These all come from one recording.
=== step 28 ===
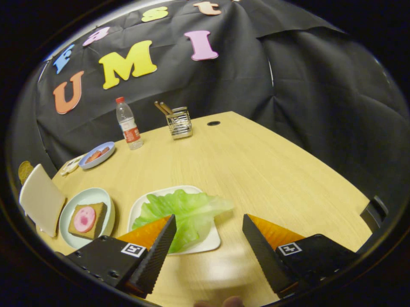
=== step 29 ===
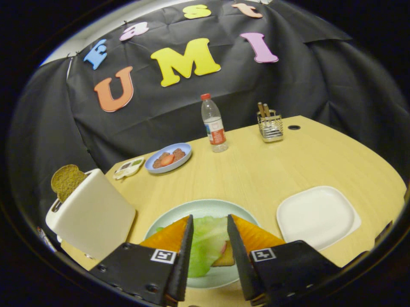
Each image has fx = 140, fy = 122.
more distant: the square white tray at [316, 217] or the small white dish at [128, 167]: the small white dish
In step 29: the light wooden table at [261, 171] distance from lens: 33 centimetres
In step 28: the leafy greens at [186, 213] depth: 18 centimetres
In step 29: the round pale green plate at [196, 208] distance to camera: 25 centimetres
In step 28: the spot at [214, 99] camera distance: 82 centimetres
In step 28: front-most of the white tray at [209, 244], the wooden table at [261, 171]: the white tray
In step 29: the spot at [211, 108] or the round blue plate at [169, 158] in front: the spot at [211, 108]
